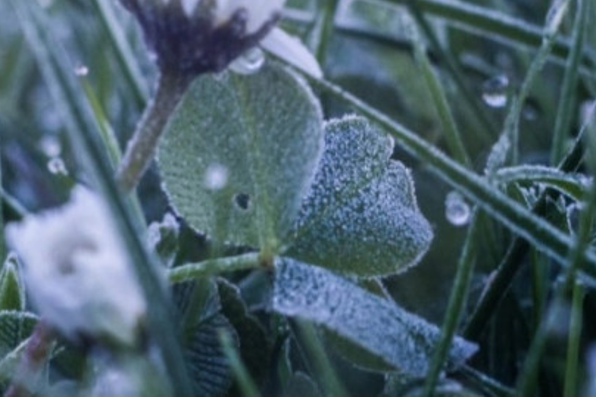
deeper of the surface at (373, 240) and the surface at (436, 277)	The surface at (436, 277).
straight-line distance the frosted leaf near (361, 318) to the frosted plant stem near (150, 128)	20mm.
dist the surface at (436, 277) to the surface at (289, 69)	39mm.
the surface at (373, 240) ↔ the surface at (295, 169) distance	8mm.
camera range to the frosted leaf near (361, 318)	133mm.
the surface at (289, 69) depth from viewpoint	143mm.
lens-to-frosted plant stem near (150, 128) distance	135mm.
